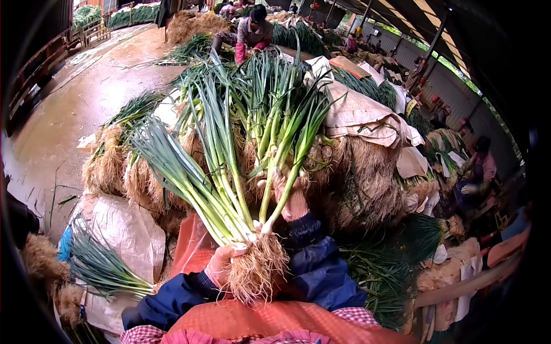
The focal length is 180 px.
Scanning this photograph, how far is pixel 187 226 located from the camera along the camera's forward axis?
0.45 metres

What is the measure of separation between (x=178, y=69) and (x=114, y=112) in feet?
3.00

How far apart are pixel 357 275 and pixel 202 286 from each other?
744 millimetres

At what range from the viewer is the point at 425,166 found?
1438 millimetres

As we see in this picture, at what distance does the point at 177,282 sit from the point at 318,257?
263 mm

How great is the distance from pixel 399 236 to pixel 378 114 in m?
1.02

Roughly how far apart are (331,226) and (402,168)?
1.22 m

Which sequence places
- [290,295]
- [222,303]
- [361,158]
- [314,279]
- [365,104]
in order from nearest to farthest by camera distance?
[222,303], [314,279], [290,295], [361,158], [365,104]

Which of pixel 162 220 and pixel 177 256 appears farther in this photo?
pixel 162 220

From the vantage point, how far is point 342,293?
0.22 meters

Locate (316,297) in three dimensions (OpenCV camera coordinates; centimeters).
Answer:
(9.5, 28.5, 28.0)

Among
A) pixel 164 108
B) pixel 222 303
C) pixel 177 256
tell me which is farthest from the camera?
pixel 164 108

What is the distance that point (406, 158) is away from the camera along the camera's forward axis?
4.251 ft

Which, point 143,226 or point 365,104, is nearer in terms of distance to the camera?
point 365,104

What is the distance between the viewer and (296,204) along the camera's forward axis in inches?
12.79

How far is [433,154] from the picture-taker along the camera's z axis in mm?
1888

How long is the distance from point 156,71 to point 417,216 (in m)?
2.94

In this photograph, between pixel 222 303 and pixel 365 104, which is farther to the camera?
pixel 365 104

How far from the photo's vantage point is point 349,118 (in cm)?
53.1

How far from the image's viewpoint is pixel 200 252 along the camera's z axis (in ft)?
1.30

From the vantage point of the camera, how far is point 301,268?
0.29 meters

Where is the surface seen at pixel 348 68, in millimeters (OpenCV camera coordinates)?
(840, -1016, 1580)

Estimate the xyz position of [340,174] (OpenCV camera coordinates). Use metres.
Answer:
(0.222, 0.041, 0.532)
